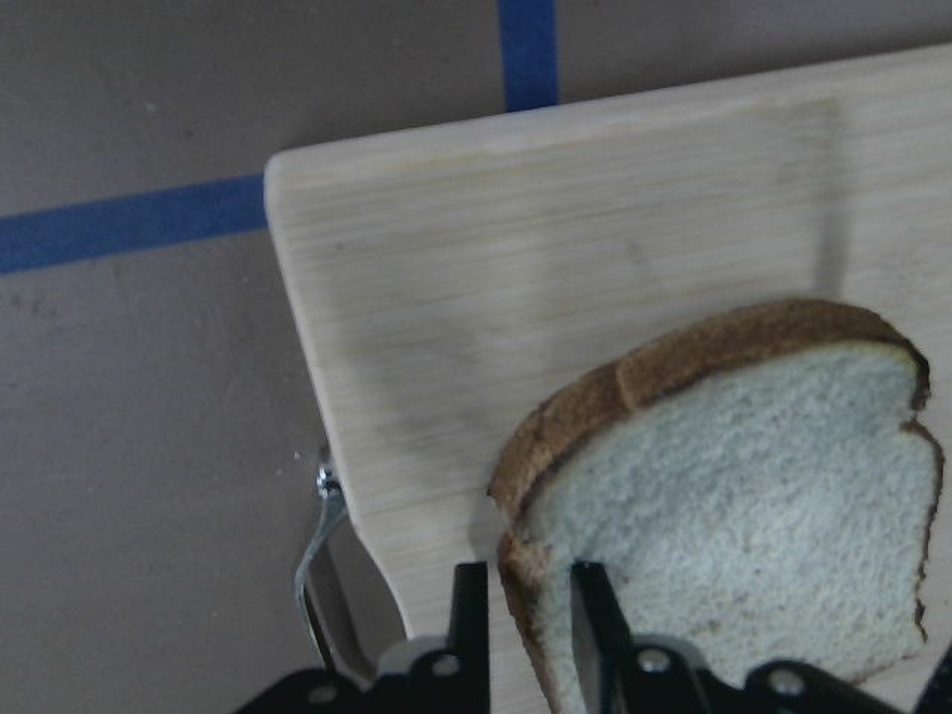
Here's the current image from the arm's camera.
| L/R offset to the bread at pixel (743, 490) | Right: 4.4 cm |
